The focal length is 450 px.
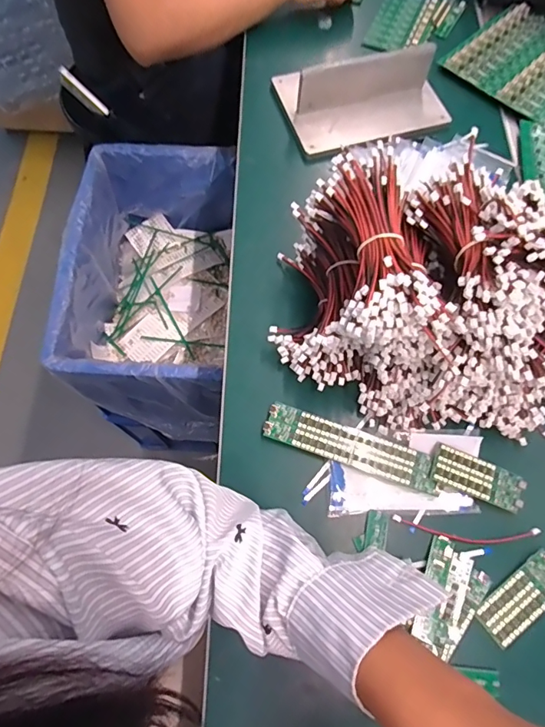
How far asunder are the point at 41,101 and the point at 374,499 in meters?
1.19

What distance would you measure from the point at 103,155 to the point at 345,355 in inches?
22.60

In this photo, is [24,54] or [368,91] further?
[24,54]

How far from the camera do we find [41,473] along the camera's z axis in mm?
241

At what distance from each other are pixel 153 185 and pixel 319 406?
1.868 feet

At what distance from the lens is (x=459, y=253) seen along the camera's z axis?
0.37 meters

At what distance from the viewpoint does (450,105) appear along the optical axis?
600mm

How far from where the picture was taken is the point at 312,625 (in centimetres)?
24.1

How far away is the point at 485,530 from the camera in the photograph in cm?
39.7

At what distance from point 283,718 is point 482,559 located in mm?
208

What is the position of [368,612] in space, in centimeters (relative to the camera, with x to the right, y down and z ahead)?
(5.0, 13.0, 23.3)

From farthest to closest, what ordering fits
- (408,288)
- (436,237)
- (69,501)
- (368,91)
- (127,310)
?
1. (127,310)
2. (368,91)
3. (436,237)
4. (408,288)
5. (69,501)

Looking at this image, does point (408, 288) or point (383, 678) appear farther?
point (408, 288)

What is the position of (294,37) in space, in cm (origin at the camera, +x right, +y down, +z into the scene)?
(3.1, -45.9, 62.9)

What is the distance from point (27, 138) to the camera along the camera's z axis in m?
1.40

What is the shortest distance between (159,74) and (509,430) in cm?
76.7

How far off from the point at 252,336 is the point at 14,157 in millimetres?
1304

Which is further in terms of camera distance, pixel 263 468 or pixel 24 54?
pixel 24 54

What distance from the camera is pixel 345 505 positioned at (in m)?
0.40

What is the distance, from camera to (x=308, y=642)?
239 mm

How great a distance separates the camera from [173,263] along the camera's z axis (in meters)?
0.84

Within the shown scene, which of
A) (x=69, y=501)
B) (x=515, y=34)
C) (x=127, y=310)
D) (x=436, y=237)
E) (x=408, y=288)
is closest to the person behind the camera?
(x=69, y=501)

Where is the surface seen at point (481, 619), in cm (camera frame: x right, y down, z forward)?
(17.4, 21.2, 37.1)
